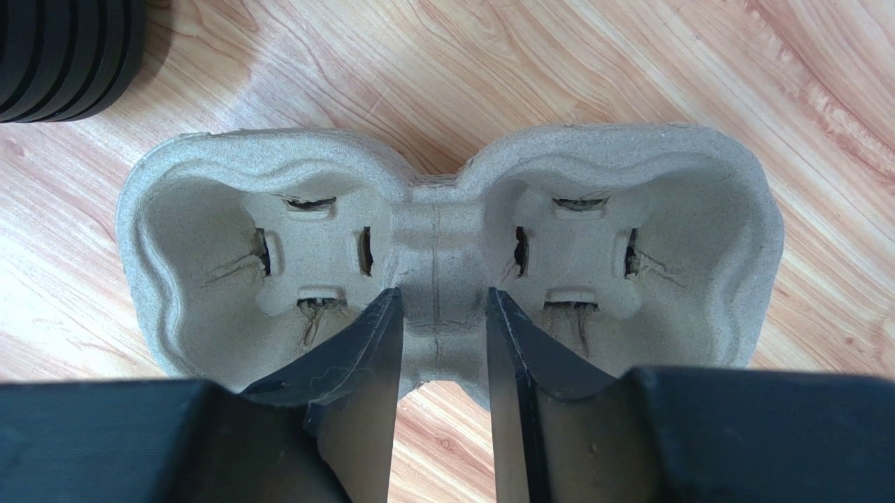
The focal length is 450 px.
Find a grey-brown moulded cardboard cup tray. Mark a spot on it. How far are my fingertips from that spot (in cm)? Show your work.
Where the fingertips would meet: pixel (439, 301), depth ~ 14.9 cm
Grey-brown moulded cardboard cup tray: pixel (672, 147), depth ~ 13.2 cm
Ahead = object depth - fingertip depth = 13.2 - 14.9 = -1.7 cm
Right of the fingertips ~ 6.9 cm
Down from the fingertips ~ -4.7 cm
Straight-line distance = sqrt(ahead**2 + right**2 + down**2) = sqrt((-1.7)**2 + 6.9**2 + (-4.7)**2) = 8.5 cm
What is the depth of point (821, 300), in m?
0.215
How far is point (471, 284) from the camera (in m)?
0.148
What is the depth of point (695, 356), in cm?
15.7
